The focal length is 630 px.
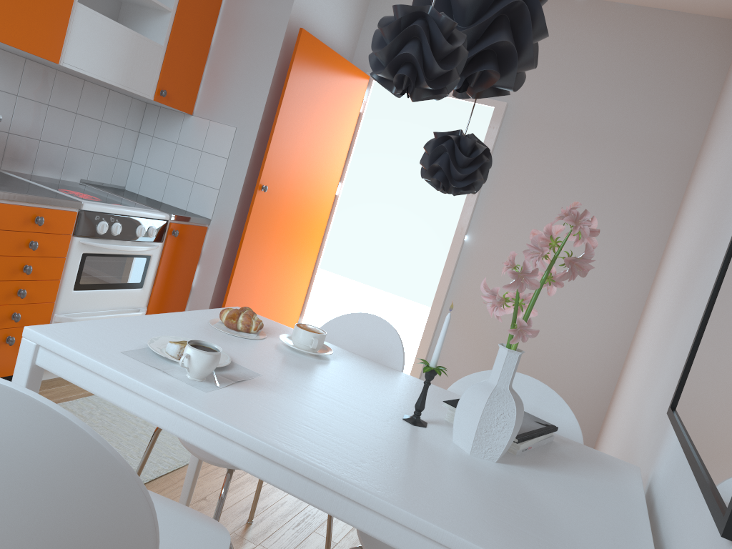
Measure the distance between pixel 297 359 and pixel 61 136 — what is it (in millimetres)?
2402

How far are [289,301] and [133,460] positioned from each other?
6.28 feet

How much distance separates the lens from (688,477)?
1211mm

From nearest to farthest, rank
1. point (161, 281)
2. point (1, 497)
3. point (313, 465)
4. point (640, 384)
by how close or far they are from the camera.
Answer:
point (1, 497)
point (313, 465)
point (640, 384)
point (161, 281)

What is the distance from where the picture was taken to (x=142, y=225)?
316 centimetres

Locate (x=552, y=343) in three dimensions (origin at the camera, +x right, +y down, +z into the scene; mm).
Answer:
(1253, 463, 3853)

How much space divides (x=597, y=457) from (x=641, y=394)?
2.90 ft

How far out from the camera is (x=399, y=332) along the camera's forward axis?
41.7ft

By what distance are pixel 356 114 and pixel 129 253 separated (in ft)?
6.07

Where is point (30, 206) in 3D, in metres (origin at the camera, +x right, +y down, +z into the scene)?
(-1.28, -0.25, 2.56)

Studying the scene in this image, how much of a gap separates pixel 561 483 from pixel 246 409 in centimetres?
69

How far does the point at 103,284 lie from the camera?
10.1ft

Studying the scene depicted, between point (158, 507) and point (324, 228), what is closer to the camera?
point (158, 507)

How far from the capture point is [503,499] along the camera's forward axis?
1.17 m

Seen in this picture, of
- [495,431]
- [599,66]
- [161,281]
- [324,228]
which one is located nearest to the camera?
[495,431]

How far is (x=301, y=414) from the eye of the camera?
4.24 ft

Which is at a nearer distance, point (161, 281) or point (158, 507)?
point (158, 507)

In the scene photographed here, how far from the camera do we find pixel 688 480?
1203 mm

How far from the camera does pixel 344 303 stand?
1413 centimetres

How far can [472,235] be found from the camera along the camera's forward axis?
4.04 meters

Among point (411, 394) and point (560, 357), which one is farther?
point (560, 357)

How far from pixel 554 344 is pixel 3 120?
10.7 feet

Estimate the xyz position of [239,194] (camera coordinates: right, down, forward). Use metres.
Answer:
(-0.61, -0.42, 3.63)
